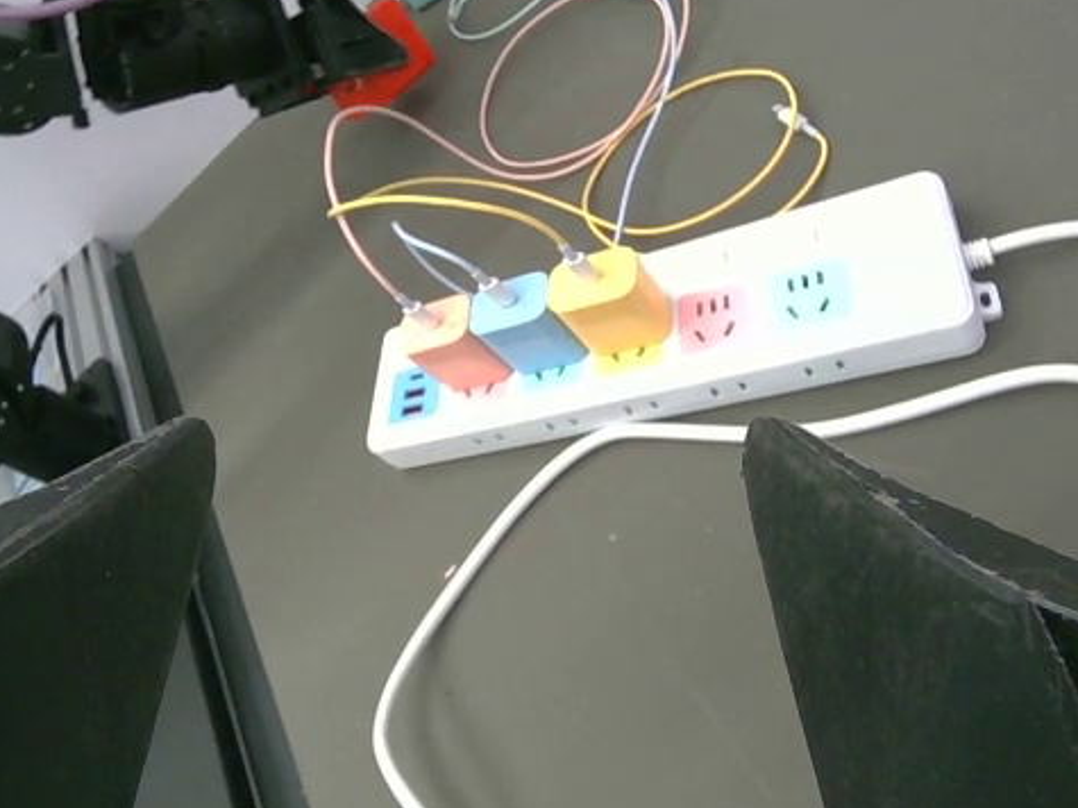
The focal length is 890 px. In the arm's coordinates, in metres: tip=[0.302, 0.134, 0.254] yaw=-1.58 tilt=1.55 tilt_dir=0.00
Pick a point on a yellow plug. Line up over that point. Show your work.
Yellow plug: pixel (613, 309)
Going straight down, the gripper lands at: (832, 743)
Offset right in the image ~ -0.040 m
Offset up in the image ~ 0.167 m
Image right, in the arm's axes = (cos(yaw), sin(yaw)) = (cos(-1.58), sin(-1.58)) = (-0.009, -1.000)
Image up, in the arm's axes = (-sin(yaw), cos(yaw)) = (1.000, -0.009)
Move = offset right * image right + offset up * image up = -0.040 * (-0.009, -1.000) + 0.167 * (1.000, -0.009) = (0.167, 0.038) m
New position = tip + move = (0.302, 0.134) + (0.167, 0.038) = (0.469, 0.172) m
Length of the move = sqrt(0.167**2 + 0.038**2) = 0.171 m
Lined up already (within 0.02 m)? 0.171 >= 0.02, so no
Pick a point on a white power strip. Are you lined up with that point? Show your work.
White power strip: pixel (681, 337)
Going straight down, the gripper lands at: (832, 743)
Offset right in the image ~ -0.022 m
Offset up in the image ~ 0.167 m
Image right, in the arm's axes = (cos(yaw), sin(yaw)) = (cos(-1.58), sin(-1.58)) = (-0.009, -1.000)
Image up, in the arm's axes = (-sin(yaw), cos(yaw)) = (1.000, -0.009)
Move = offset right * image right + offset up * image up = -0.022 * (-0.009, -1.000) + 0.167 * (1.000, -0.009) = (0.167, 0.020) m
New position = tip + move = (0.302, 0.134) + (0.167, 0.020) = (0.469, 0.154) m
Length of the move = sqrt(0.167**2 + 0.020**2) = 0.168 m
Lined up (within 0.02 m)? 0.168 >= 0.02, so no
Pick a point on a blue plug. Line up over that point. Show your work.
Blue plug: pixel (523, 332)
Going straight down, the gripper lands at: (832, 743)
Offset right in the image ~ -0.086 m
Offset up in the image ~ 0.173 m
Image right, in the arm's axes = (cos(yaw), sin(yaw)) = (cos(-1.58), sin(-1.58)) = (-0.009, -1.000)
Image up, in the arm's axes = (-sin(yaw), cos(yaw)) = (1.000, -0.009)
Move = offset right * image right + offset up * image up = -0.086 * (-0.009, -1.000) + 0.173 * (1.000, -0.009) = (0.174, 0.084) m
New position = tip + move = (0.302, 0.134) + (0.174, 0.084) = (0.476, 0.218) m
Length of the move = sqrt(0.174**2 + 0.084**2) = 0.193 m
Lined up already (within 0.02 m)? 0.193 >= 0.02, so no
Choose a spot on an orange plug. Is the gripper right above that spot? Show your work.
Orange plug: pixel (457, 341)
Going straight down, the gripper lands at: (832, 743)
Offset right in the image ~ -0.118 m
Offset up in the image ~ 0.177 m
Image right, in the arm's axes = (cos(yaw), sin(yaw)) = (cos(-1.58), sin(-1.58)) = (-0.009, -1.000)
Image up, in the arm's axes = (-sin(yaw), cos(yaw)) = (1.000, -0.009)
Move = offset right * image right + offset up * image up = -0.118 * (-0.009, -1.000) + 0.177 * (1.000, -0.009) = (0.178, 0.116) m
New position = tip + move = (0.302, 0.134) + (0.178, 0.116) = (0.480, 0.250) m
Length of the move = sqrt(0.178**2 + 0.116**2) = 0.212 m
Lined up (within 0.02 m)? 0.212 >= 0.02, so no
